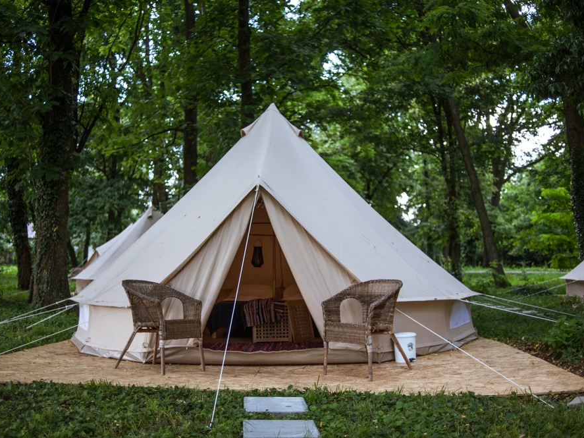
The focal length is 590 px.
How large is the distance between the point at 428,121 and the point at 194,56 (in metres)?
6.62

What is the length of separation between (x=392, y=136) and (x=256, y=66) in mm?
6152

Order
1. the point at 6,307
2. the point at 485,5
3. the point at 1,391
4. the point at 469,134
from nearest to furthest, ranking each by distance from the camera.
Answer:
the point at 1,391 < the point at 485,5 < the point at 6,307 < the point at 469,134

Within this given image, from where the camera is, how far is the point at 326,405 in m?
3.92

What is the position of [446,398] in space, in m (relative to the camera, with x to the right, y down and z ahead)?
(1.07, 1.24, 4.09)

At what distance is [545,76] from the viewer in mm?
6637

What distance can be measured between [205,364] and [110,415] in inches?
81.0

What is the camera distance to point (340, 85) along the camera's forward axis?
13.6 metres

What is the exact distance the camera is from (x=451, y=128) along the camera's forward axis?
14.8 metres

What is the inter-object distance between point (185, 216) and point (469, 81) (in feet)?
29.6

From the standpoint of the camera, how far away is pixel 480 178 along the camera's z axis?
1931 centimetres

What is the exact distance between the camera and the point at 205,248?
19.0ft

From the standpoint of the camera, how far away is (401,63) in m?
9.89

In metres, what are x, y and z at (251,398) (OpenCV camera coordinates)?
(-0.29, 1.26, 4.11)

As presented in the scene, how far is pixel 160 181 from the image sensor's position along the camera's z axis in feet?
46.5

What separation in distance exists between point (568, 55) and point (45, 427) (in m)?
5.81

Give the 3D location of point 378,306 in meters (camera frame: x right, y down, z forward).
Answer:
(0.73, 0.75, 5.02)

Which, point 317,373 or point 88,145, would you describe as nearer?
point 317,373

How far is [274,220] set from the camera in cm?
585

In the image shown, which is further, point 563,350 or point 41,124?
point 41,124

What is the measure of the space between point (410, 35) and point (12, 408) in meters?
10.5

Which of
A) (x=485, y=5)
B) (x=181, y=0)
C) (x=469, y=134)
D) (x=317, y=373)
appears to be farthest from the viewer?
(x=469, y=134)
